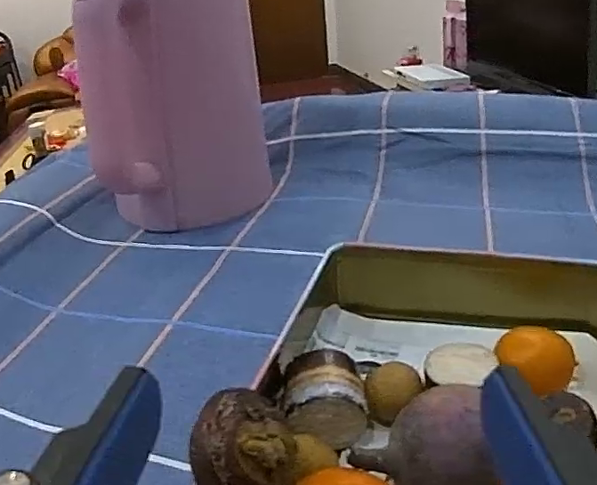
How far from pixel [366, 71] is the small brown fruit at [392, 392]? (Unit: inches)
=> 153.8 inches
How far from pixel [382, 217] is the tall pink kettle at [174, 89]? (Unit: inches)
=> 7.2 inches
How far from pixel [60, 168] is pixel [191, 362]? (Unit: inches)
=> 12.1 inches
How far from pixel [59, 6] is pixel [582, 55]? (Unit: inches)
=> 147.4 inches
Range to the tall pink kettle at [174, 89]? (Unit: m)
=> 0.378 metres
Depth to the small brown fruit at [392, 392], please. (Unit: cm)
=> 21.7 centimetres
